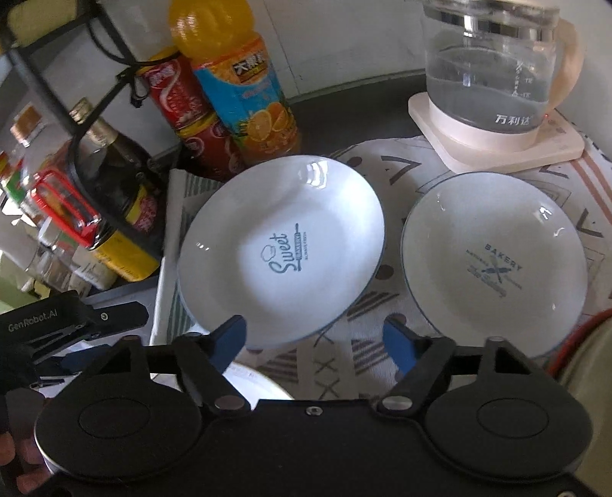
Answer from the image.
the surface at [365, 120] camera range: 34.8 cm.
the surface at [421, 220] camera range: 23.3 cm.
the surface at [204, 203] camera range: 32.8 cm.
the surface at [344, 360] camera range: 21.7 cm.
